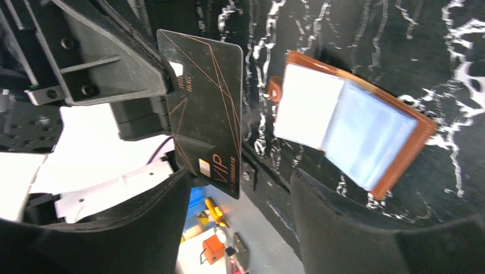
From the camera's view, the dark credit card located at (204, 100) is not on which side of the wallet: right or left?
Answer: Right.
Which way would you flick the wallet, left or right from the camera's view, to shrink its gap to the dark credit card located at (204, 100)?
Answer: Left.
